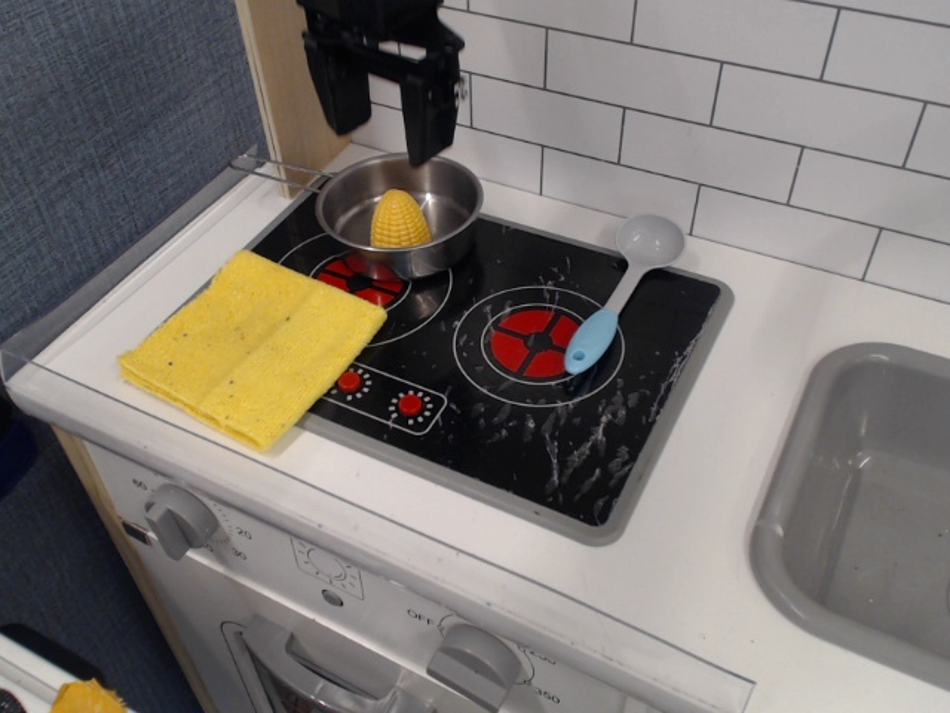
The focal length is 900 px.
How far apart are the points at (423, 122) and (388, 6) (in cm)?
5.4
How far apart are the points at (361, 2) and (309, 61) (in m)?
0.056
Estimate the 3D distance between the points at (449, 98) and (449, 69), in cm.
1.4
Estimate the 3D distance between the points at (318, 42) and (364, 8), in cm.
4.6
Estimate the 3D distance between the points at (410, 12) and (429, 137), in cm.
5.8
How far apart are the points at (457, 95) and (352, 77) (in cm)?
7.9
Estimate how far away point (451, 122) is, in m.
0.451
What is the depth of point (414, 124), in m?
0.434
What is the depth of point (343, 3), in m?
0.422
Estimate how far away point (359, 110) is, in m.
0.486
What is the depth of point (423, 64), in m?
0.419
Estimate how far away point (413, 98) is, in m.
0.424
